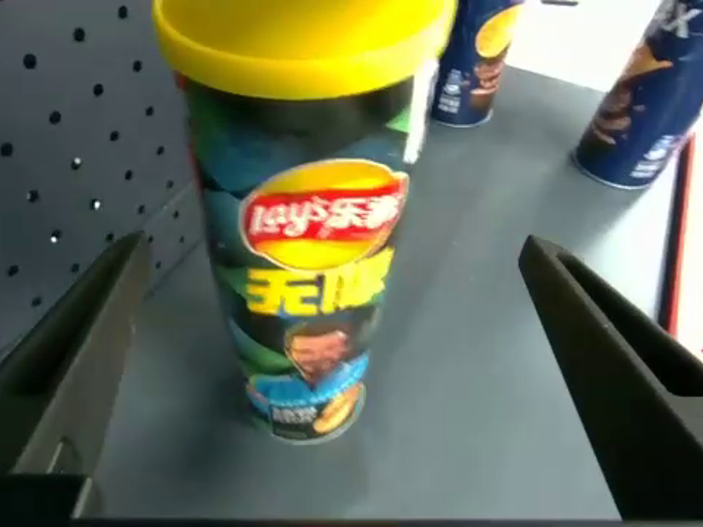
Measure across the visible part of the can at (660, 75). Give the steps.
Actual size ≈ 5.4 cm
Endpoints: (631, 56), (702, 103)
Size in pixels = √((702 - 631)² + (103 - 56)²) = 85 px
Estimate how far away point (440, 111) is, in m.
0.422
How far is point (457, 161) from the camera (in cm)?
39.5
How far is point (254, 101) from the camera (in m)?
0.102
